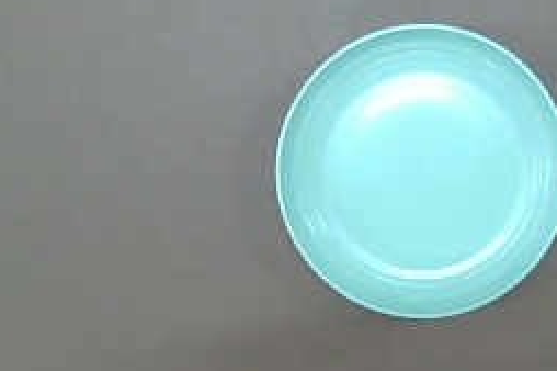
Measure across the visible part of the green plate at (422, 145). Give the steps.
Actual size ~ 19.7 cm
Opposite edges: (423, 25), (423, 317)
Size in the image = 317 - 25 = 292 px
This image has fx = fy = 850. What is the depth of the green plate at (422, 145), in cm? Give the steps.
Distance from the camera = focal length * actual size / size in the image = 850 * 19.7 / 292 = 57.3 cm
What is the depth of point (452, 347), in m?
0.61
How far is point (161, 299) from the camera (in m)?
0.60
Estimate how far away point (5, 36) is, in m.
0.58
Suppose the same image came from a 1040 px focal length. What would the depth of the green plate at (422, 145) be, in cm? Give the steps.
Distance from the camera = focal length * actual size / size in the image = 1040 * 19.7 / 292 = 70.2 cm
